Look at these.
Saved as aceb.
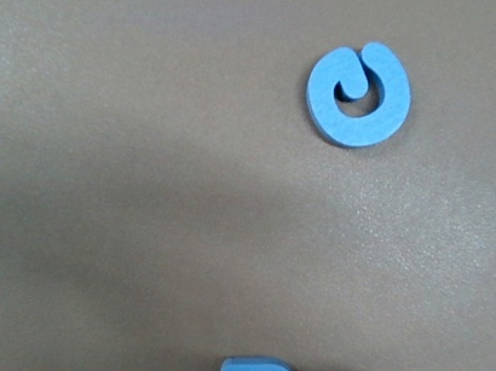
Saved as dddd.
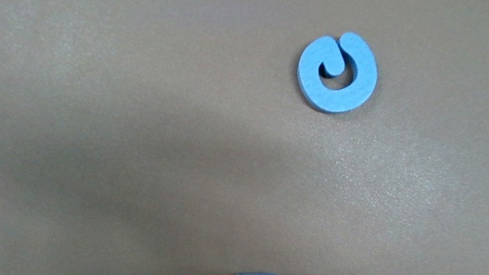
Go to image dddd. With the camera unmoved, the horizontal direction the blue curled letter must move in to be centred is left.
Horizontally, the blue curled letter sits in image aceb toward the right.
